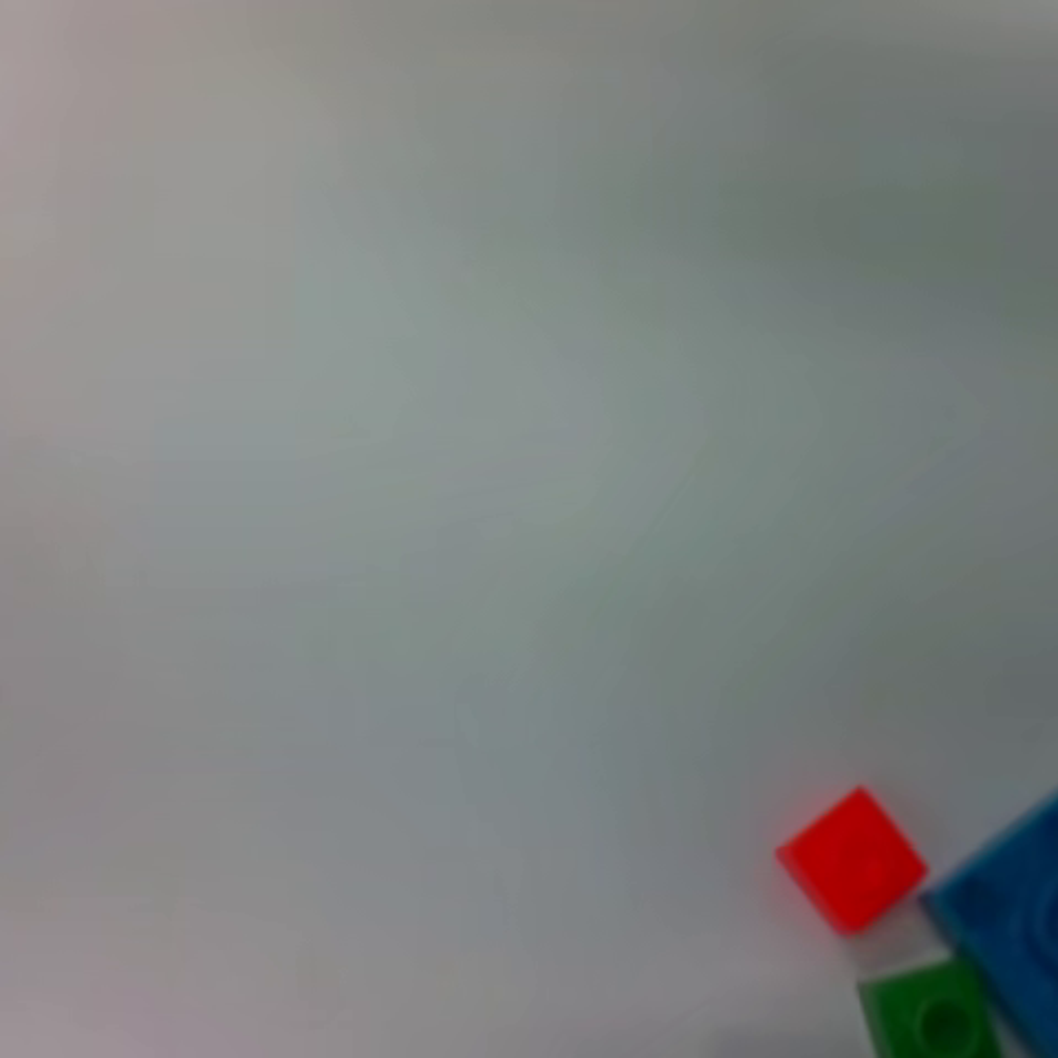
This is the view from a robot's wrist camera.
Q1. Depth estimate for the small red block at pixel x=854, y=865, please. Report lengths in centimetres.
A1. The small red block at pixel x=854, y=865 sits 19.7 cm from the camera.

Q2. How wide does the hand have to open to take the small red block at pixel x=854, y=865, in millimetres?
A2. The true width of the small red block at pixel x=854, y=865 is 17 mm.

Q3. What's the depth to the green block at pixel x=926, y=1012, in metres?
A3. From the viewpoint of this photo, the green block at pixel x=926, y=1012 is 0.189 m away.

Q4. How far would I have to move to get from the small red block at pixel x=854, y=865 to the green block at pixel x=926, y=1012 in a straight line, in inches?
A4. The distance from the small red block at pixel x=854, y=865 to the green block at pixel x=926, y=1012 is 0.9 in.

